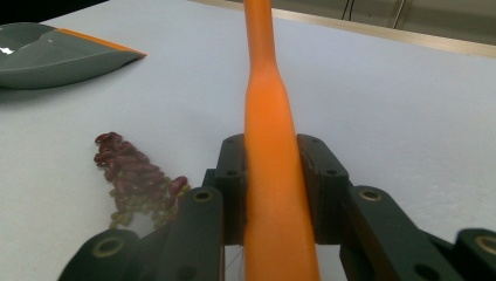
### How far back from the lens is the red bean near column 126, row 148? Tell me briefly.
Looks like 0.198 m.

